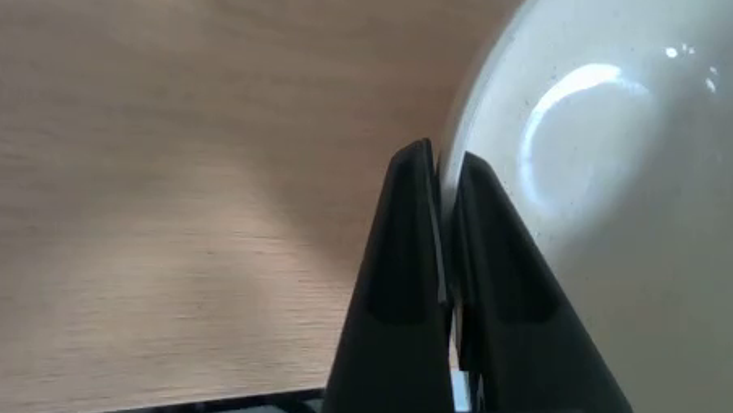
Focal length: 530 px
camera-to-point (380, 146) distance: 167 millimeters
camera-to-point (4, 80) distance: 124 millimeters
camera-to-point (38, 166) distance: 126 millimeters
camera-to-point (25, 308) distance: 122 millimeters
camera-to-point (433, 36) distance: 181 millimeters
camera-to-point (341, 180) distance: 160 millimeters
point (613, 31) camera distance: 134 millimeters
